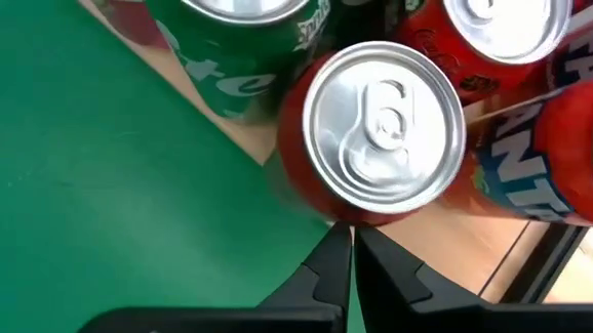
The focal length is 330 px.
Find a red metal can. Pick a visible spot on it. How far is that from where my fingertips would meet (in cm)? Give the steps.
Where the fingertips would meet: at (359, 239), depth ≈ 10.9 cm
Red metal can: at (559, 163), depth ≈ 13.2 cm
Forward = object depth − fingertip depth = 13.2 − 10.9 = 2.3 cm
Right of the fingertips ≈ 8.3 cm
Down from the fingertips ≈ -2.6 cm
Total distance = √(forward² + right² + down²) = √(2.3² + 8.3² + (-2.6)²) = 9.0 cm
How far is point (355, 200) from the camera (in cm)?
9.7
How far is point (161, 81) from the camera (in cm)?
24.5
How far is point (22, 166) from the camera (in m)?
0.223
